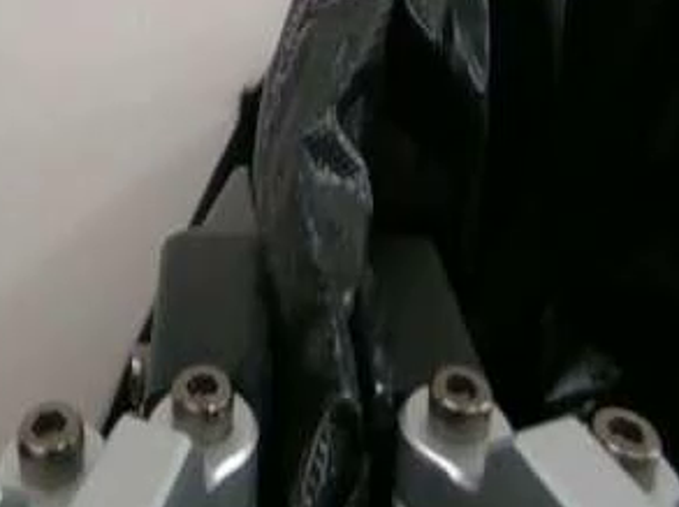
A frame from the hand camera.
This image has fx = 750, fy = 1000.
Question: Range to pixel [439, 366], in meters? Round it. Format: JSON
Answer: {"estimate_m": 0.10}

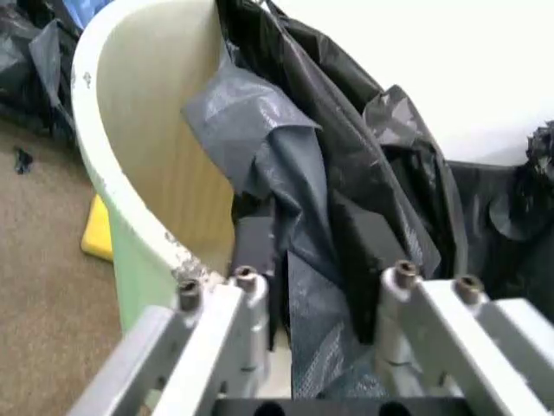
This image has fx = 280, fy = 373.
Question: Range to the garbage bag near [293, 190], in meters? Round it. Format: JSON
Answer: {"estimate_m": 0.12}

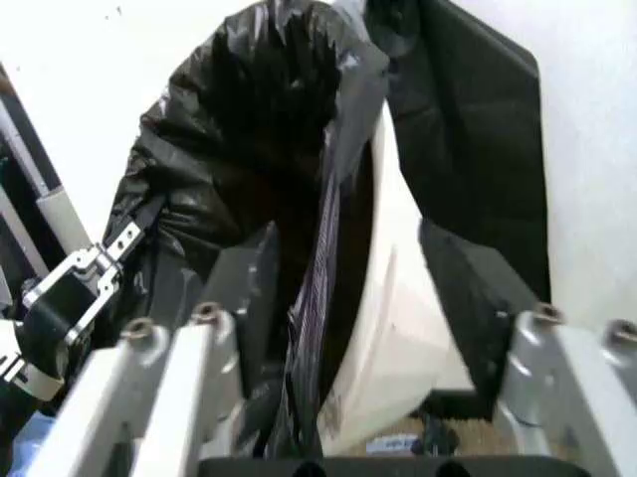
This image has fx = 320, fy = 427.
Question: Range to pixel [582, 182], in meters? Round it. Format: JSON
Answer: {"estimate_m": 0.40}

